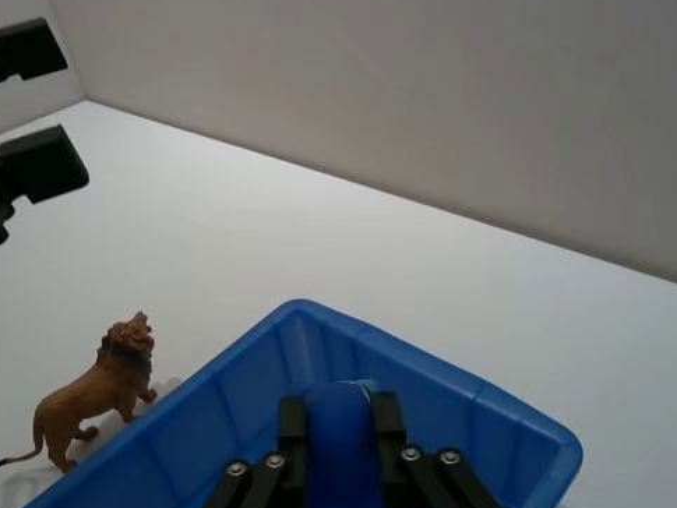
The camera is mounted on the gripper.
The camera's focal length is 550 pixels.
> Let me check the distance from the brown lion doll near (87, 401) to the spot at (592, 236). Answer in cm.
38.7 cm
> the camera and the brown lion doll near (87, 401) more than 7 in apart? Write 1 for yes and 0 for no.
1
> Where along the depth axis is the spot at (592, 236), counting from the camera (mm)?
444 mm
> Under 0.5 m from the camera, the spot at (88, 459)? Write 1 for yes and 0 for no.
1
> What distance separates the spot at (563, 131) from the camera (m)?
0.417 m
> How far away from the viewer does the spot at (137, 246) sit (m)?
0.533 m
